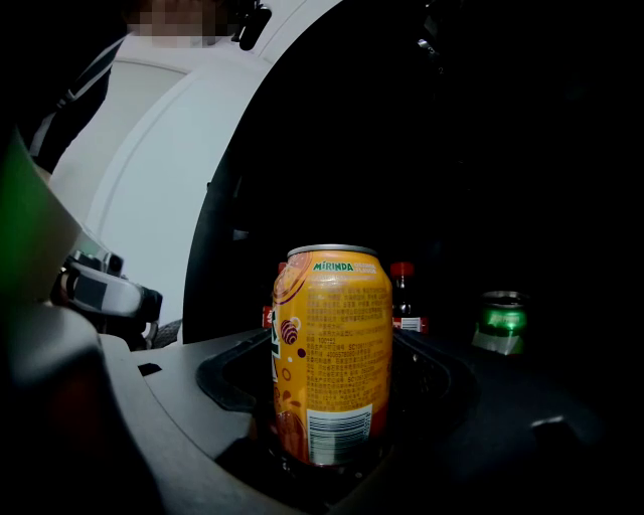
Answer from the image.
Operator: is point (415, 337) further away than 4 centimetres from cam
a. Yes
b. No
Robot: a
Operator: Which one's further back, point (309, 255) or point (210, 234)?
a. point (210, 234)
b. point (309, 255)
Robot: a
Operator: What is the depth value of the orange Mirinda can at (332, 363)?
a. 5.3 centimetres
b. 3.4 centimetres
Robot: a
